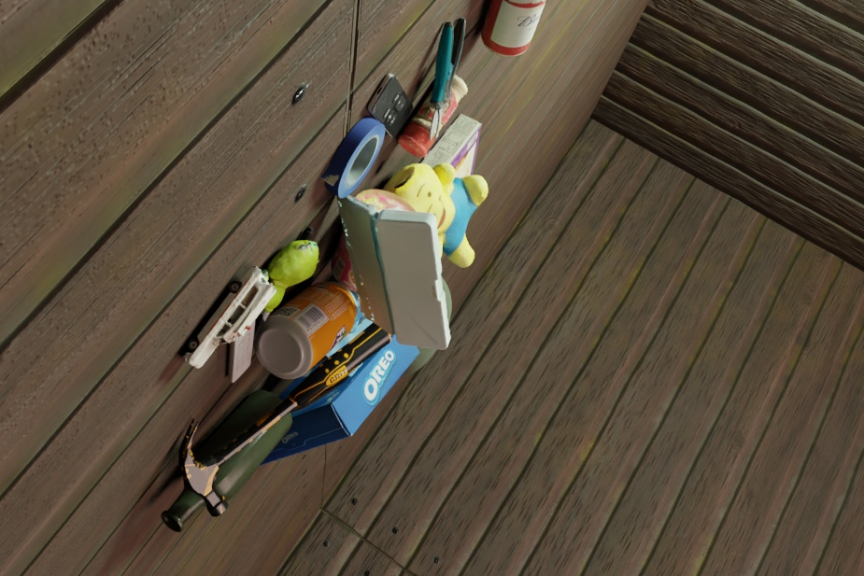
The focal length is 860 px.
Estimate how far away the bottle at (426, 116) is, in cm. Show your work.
Opposite edges: (462, 78), (407, 152)
Real size across the line of sight ~ 11.6 cm
Size in the image = sqrt((462 - 407)**2 + (152 - 78)**2) = 92 px
Depth = focal length * real size / size in the image = 860 * 11.6 / 92 = 108.4 cm
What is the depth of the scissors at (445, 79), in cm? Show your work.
Opposite edges: (458, 18), (433, 142)
Real size across the line of sight ~ 15.0 cm
Size in the image = sqrt((458 - 433)**2 + (142 - 18)**2) = 126 px
Depth = focal length * real size / size in the image = 860 * 15.0 / 126 = 102.4 cm
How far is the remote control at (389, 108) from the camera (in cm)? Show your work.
Opposite edges: (396, 77), (370, 117)
Real size across the line of sight ~ 5.3 cm
Size in the image = sqrt((396 - 370)**2 + (117 - 77)**2) = 48 px
Depth = focal length * real size / size in the image = 860 * 5.3 / 48 = 95.0 cm
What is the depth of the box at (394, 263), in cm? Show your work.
Opposite edges: (340, 200), (445, 348)
Real size across the line of sight ~ 21.1 cm
Size in the image = sqrt((445 - 340)**2 + (348 - 200)**2) = 181 px
Depth = focal length * real size / size in the image = 860 * 21.1 / 181 = 100.3 cm
